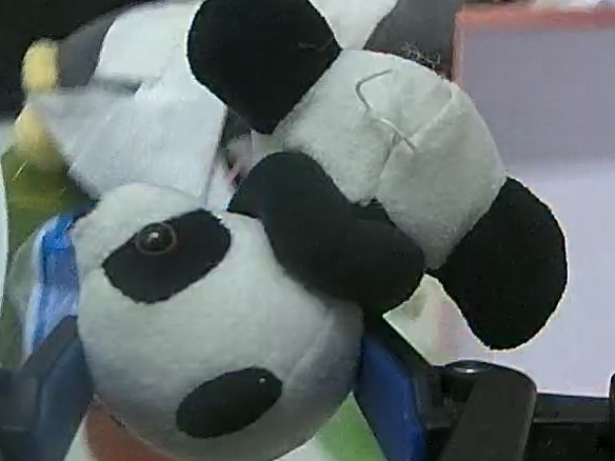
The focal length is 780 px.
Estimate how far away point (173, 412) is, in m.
0.114
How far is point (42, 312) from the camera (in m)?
0.432
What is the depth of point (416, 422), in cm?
9.4
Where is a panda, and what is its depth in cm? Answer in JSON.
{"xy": [219, 328], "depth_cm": 11.5}
